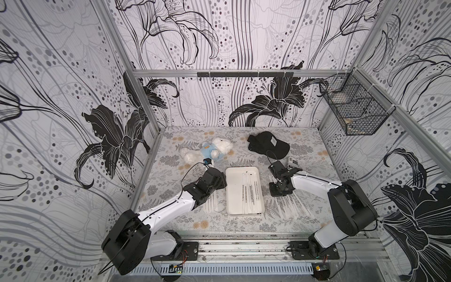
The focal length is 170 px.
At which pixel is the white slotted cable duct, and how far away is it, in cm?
(283, 269), 71.2 cm
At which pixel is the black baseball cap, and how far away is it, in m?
(265, 143), 1.074 m
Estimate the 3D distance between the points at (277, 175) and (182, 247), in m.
0.49
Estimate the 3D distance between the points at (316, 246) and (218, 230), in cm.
41.8
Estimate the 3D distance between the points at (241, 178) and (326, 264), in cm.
53.2
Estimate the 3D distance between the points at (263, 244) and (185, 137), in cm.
80.0
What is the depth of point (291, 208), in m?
0.86
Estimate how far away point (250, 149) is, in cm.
111.6
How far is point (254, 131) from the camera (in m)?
1.23
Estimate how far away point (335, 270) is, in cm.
70.5
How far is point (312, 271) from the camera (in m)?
0.71
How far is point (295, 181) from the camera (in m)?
0.65
